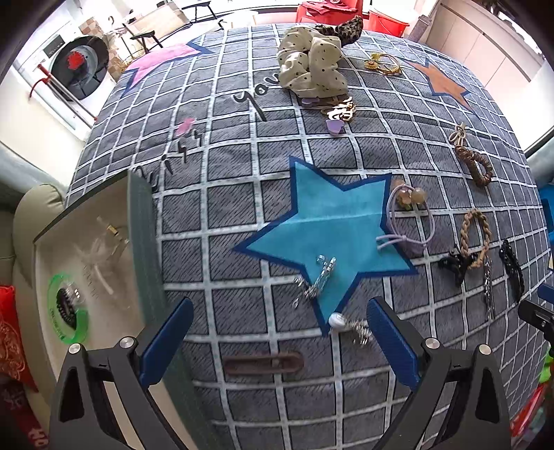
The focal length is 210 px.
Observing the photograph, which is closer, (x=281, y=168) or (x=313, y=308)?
(x=313, y=308)

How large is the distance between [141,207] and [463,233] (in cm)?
27.9

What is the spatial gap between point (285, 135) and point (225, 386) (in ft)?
0.701

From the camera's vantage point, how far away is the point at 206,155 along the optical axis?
17.1 centimetres

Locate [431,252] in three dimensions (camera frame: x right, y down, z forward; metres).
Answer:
(0.127, 0.013, 0.145)

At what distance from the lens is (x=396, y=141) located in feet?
0.557

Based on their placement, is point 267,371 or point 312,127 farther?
point 312,127

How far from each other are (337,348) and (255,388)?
68 millimetres

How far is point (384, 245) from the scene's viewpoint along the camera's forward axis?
0.147 m

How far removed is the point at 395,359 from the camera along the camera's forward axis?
6.9cm

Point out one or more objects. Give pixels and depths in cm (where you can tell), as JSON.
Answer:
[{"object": "grid-patterned cloth", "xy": [242, 215], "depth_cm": 15.9}, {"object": "brown bar clip", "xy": [264, 363], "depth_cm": 13.3}, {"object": "green ring", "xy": [68, 308]}, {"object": "open box", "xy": [90, 263]}, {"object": "silver clip", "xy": [321, 279], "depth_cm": 14.6}, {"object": "blue star", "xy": [329, 232], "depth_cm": 15.3}]

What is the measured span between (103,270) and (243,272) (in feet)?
0.399

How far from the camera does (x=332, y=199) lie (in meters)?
0.159

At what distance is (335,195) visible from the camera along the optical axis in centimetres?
15.9

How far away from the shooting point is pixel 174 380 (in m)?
0.107

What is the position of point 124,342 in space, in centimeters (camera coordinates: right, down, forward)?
(-6.2, 4.3, 6.2)

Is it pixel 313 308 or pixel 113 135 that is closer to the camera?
pixel 313 308

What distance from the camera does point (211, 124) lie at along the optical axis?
0.599 ft
